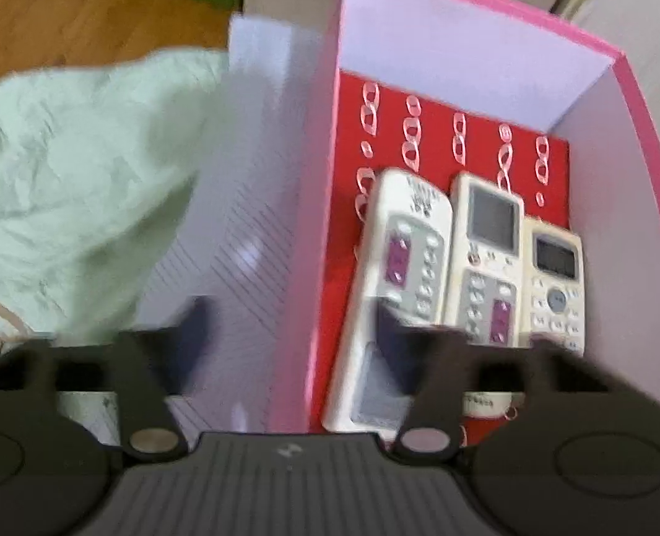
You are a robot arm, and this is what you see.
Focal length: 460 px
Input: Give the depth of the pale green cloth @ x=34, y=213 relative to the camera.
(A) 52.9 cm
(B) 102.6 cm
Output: A
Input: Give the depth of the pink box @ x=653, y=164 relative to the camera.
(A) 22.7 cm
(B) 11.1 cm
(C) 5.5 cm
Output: A
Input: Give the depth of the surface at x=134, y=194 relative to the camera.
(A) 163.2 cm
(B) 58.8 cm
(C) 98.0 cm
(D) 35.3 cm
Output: B
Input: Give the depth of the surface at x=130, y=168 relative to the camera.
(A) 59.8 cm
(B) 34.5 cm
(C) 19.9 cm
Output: A
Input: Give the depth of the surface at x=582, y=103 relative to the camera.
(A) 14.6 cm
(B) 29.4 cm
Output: B
